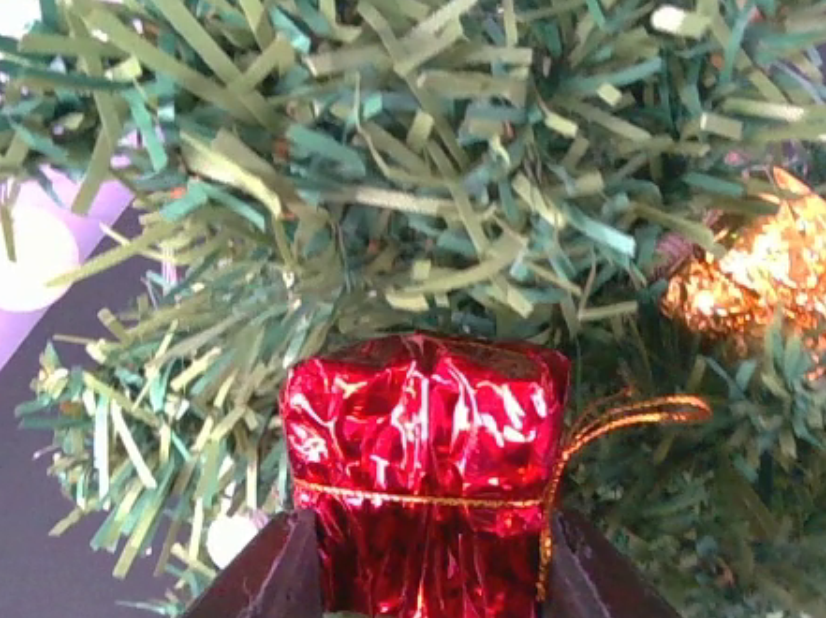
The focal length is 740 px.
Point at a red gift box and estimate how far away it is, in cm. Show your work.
Position in the image: (424, 439)
Endpoints: (293, 472), (543, 496)
Size in pixels = sqrt((543 - 293)**2 + (496 - 472)**2) = 251 px
Physical size ~ 3.1 cm
Distance = focal length * physical size / size in pixels = 740 * 3.1 / 251 = 9.1 cm
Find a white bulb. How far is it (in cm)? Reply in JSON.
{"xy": [8, 283], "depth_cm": 64.8}
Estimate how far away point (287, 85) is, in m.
0.080
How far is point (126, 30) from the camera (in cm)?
7.4
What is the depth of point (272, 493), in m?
0.133
